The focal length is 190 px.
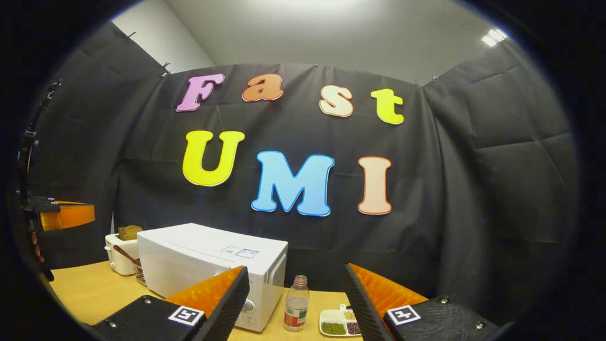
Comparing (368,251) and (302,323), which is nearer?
(302,323)

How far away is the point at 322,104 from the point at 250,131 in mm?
406

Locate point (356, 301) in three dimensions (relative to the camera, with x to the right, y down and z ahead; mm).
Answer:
(38, 99, 96)

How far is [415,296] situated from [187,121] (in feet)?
3.857

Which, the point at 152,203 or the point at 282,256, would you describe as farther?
the point at 152,203

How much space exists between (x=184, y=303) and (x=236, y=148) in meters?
0.880

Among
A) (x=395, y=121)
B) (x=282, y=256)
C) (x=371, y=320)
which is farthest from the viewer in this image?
(x=395, y=121)

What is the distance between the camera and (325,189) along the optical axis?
836 mm

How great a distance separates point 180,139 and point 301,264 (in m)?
0.973

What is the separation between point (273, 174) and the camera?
2.800 feet

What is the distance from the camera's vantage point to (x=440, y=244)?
632mm

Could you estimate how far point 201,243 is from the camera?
424 millimetres

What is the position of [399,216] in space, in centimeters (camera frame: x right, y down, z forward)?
(45.7, 23.0, 77.7)

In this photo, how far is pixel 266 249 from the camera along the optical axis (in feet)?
1.594

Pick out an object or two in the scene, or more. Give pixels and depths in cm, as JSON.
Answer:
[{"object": "bottle", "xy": [295, 310], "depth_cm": 34.8}, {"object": "microwave oven", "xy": [207, 263], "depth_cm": 33.0}]

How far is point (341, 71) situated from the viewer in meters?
1.008

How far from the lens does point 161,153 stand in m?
0.854

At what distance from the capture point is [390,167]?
0.842m
